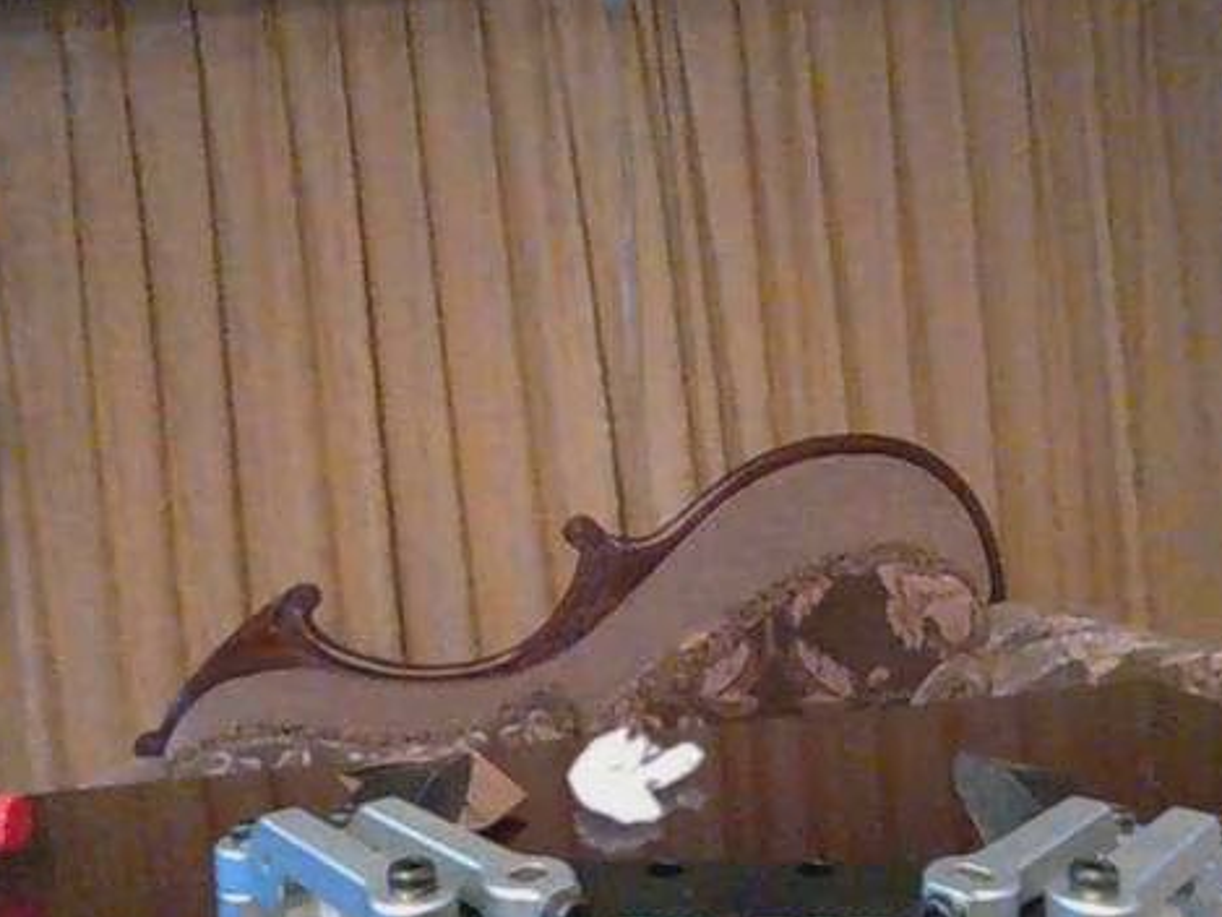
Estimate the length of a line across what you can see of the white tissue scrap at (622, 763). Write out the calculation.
Physical span ≈ 5.1 cm
Edge pixels: (592, 741), (657, 788)
Apparent span = √((657 - 592)² + (788 - 741)²) = 80 px
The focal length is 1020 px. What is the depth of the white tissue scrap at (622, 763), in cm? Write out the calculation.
Distance from the camera = focal length · physical span / apparent span = 1020 · 5.1 / 80 = 65.0 cm
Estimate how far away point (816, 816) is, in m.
0.576
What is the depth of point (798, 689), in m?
1.691
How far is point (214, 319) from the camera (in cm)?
244.6
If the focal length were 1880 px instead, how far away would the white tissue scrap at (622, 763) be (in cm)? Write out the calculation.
Distance from the camera = focal length · physical span / apparent span = 1880 · 5.1 / 80 = 119.8 cm
